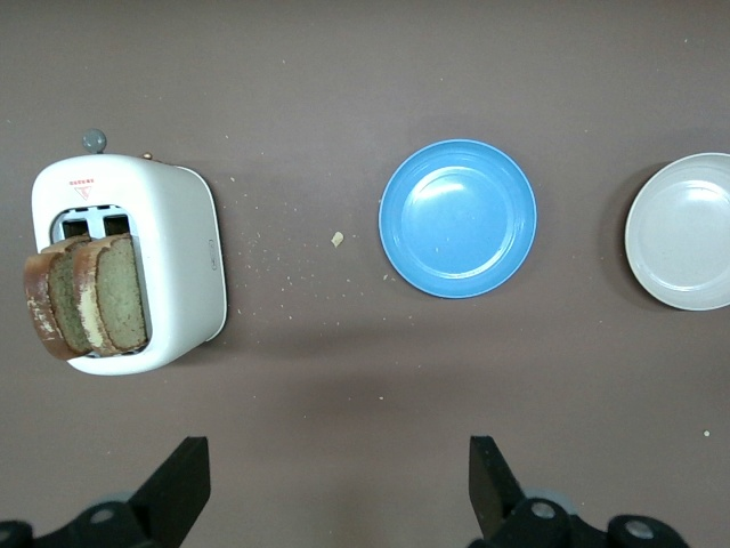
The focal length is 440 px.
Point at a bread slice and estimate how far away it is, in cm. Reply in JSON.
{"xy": [105, 265], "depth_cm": 38.5}
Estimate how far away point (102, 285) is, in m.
0.377
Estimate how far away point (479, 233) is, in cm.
57.5
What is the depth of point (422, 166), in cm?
56.1
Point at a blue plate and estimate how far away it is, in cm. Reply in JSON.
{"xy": [457, 204], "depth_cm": 57.1}
